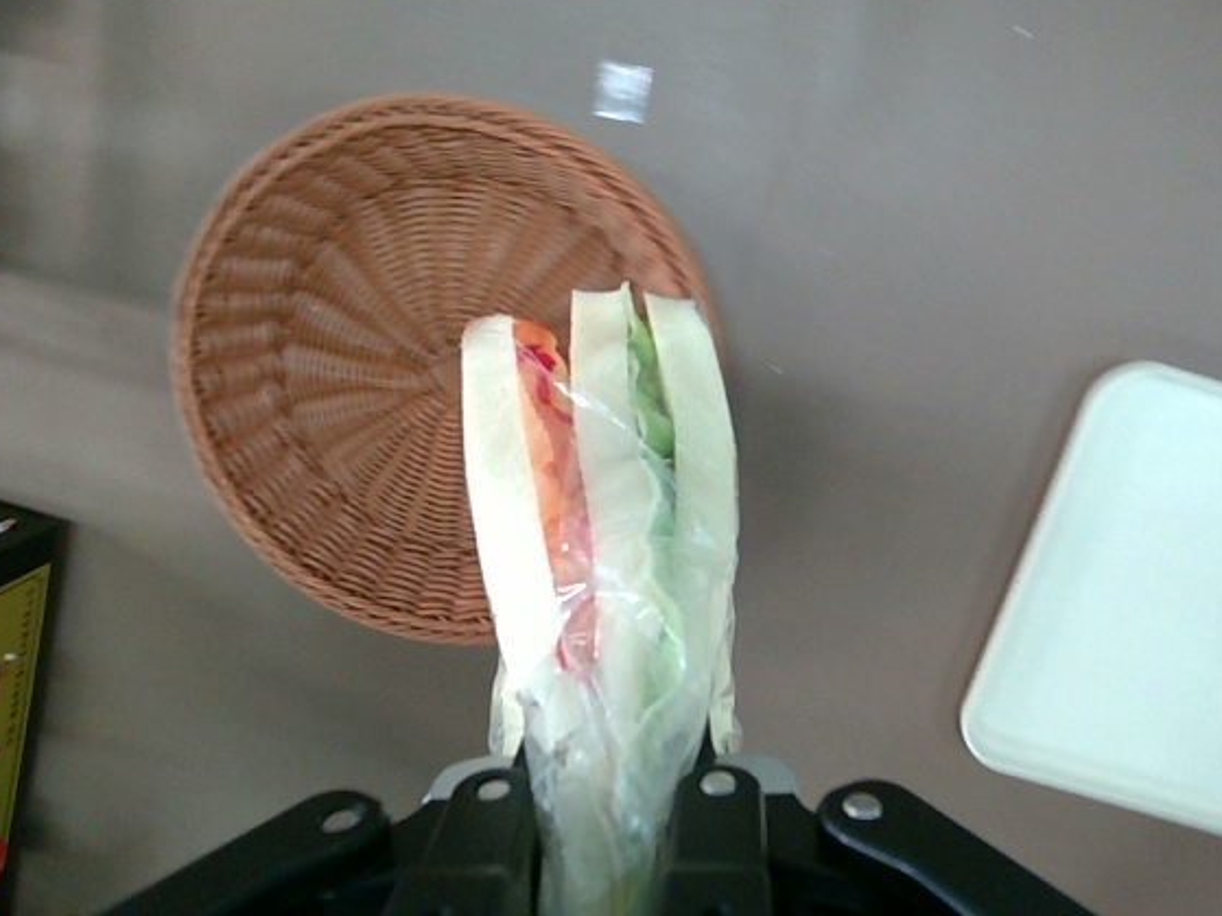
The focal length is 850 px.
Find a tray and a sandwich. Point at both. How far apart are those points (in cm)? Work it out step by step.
Tray: pixel (1199, 632), depth ~ 51.0 cm
Sandwich: pixel (602, 547), depth ~ 13.9 cm
Gap across the image ~ 34.7 cm
Depth gap = 51.0 - 13.9 = 37.1 cm
Distance = sqrt(gap across the image**2 + depth gap**2) = sqrt(34.7**2 + 37.1**2) = 50.8 cm
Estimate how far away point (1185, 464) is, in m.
0.488
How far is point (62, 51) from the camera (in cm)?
47.3
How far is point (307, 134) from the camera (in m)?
0.419
